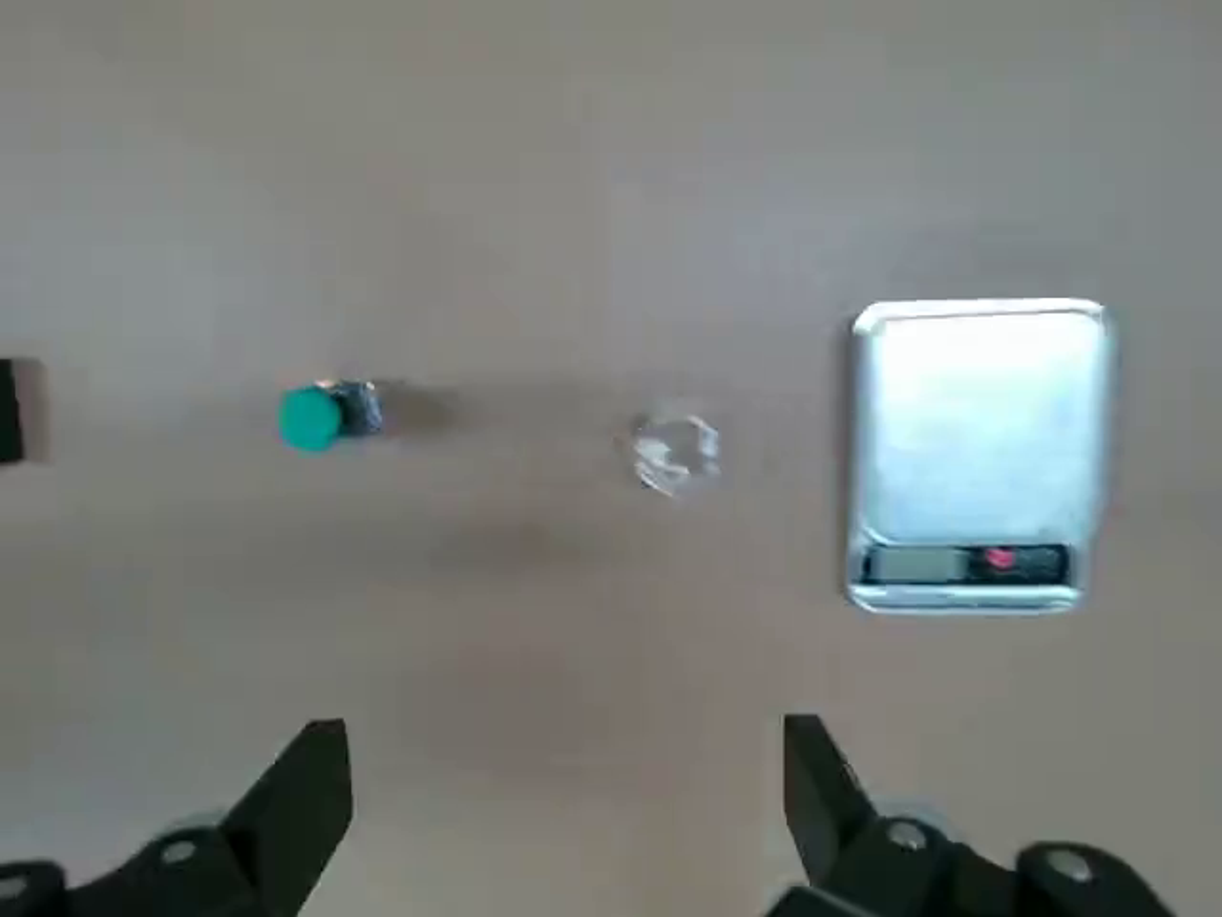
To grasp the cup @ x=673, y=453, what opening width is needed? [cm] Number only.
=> 5.9
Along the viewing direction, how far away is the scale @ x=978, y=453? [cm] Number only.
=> 45.9
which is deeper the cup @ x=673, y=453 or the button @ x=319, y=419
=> cup
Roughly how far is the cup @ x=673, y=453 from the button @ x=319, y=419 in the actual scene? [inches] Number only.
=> 8.8
